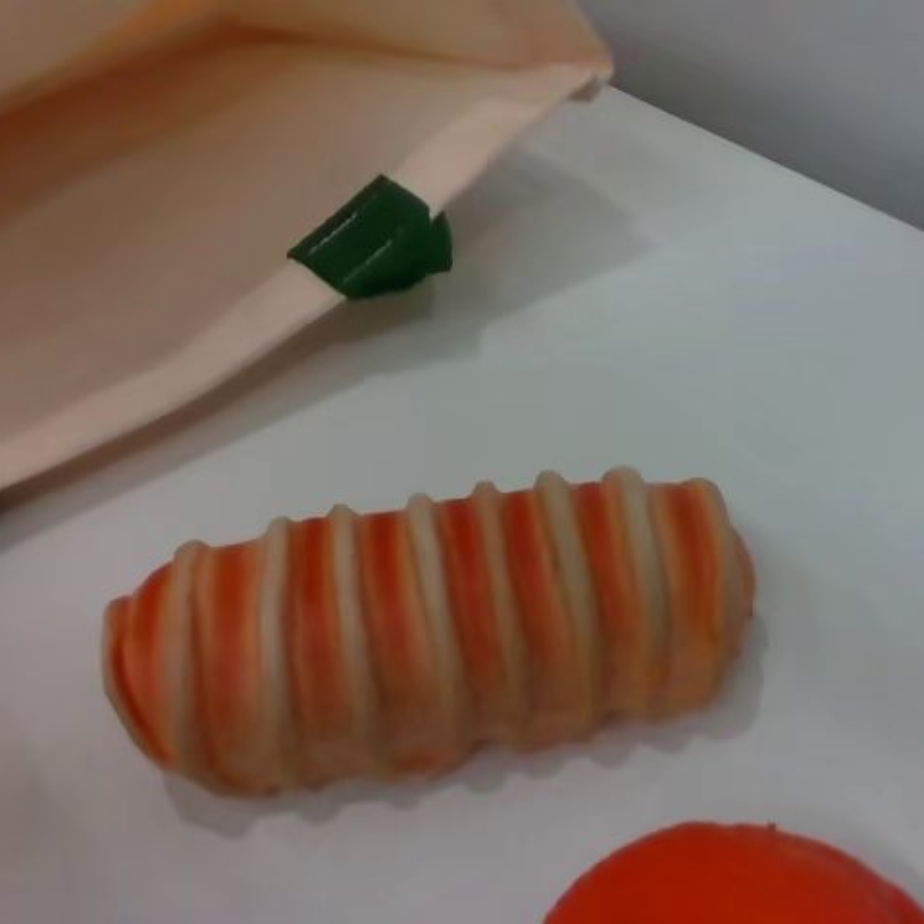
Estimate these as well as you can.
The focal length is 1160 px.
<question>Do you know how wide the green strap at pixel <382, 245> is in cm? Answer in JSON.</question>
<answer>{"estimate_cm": 3.6}</answer>
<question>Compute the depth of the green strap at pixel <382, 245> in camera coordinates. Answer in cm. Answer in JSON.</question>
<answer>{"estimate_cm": 34.8}</answer>
